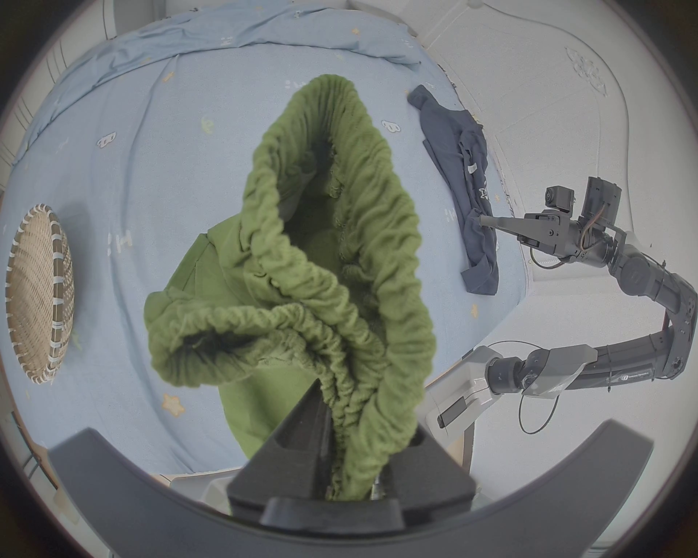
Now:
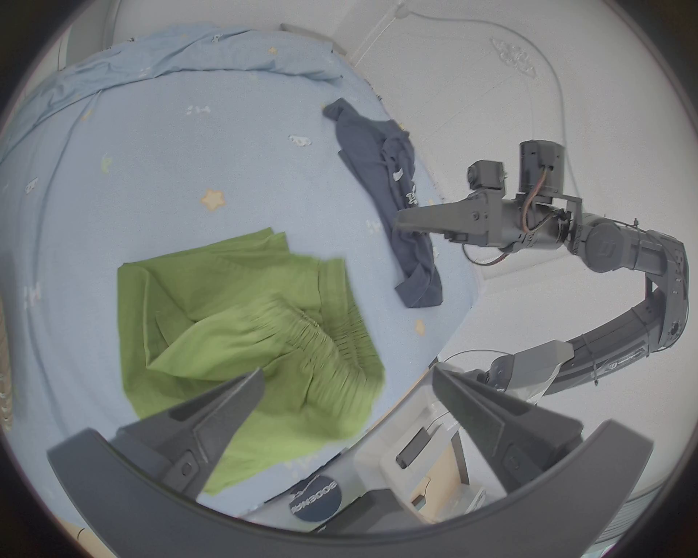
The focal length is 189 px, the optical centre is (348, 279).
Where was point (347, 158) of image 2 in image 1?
[430, 148]
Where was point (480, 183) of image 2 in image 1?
[554, 204]
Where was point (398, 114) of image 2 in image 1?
[472, 105]
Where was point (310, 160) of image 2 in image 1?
[400, 147]
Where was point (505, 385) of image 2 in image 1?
[538, 372]
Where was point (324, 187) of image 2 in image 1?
[412, 174]
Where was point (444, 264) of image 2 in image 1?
[502, 259]
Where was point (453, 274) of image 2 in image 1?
[508, 270]
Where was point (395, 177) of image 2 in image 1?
[469, 170]
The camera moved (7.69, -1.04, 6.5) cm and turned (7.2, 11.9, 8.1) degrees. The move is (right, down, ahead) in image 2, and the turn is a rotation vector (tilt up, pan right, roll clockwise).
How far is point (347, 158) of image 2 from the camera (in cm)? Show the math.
In image 1: (430, 148)
Lens distortion: too large to triangulate
Estimated depth ≈ 40.8 cm
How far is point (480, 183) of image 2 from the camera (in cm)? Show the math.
In image 1: (554, 204)
Lens distortion: too large to triangulate
Estimated depth ≈ 15.9 cm
